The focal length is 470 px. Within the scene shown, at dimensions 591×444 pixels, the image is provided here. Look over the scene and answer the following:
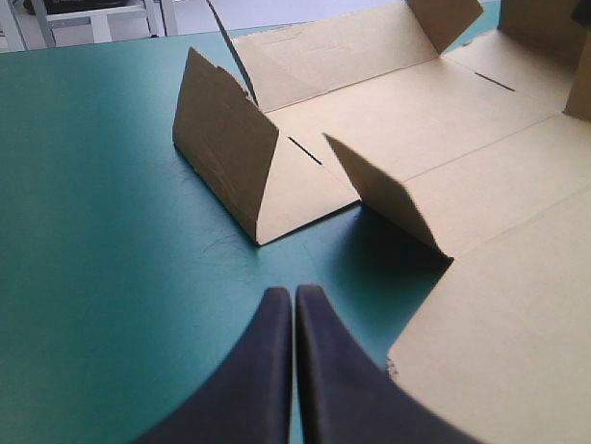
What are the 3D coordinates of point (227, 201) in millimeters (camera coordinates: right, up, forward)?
(-58, 17, 408)

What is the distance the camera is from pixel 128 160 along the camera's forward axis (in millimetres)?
463

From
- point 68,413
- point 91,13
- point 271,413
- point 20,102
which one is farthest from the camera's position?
point 91,13

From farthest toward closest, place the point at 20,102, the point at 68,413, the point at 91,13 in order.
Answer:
the point at 91,13, the point at 20,102, the point at 68,413

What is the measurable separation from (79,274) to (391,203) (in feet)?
0.782

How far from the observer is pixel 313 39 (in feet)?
1.878

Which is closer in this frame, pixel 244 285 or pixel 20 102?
pixel 244 285

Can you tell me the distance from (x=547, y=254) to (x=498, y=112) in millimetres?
224

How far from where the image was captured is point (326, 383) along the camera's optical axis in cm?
7.7

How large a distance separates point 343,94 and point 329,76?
0.031m

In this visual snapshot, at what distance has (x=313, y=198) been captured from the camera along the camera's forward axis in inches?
16.51

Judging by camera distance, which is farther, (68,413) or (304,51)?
(304,51)

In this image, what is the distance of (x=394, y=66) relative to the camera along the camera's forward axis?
61.0 cm

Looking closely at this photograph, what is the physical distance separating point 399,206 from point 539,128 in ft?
0.820

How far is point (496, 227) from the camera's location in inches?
15.47

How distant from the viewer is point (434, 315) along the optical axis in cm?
32.7

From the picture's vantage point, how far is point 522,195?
0.422 m

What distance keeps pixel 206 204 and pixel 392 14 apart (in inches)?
15.30

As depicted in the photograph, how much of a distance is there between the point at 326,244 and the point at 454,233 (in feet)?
0.341

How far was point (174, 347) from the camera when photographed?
307 mm

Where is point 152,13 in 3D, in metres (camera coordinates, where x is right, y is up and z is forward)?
(-0.784, 1.143, 2.562)

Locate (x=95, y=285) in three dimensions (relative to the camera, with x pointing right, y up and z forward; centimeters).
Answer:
(-14.3, -4.5, 34.4)

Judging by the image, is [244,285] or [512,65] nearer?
[244,285]
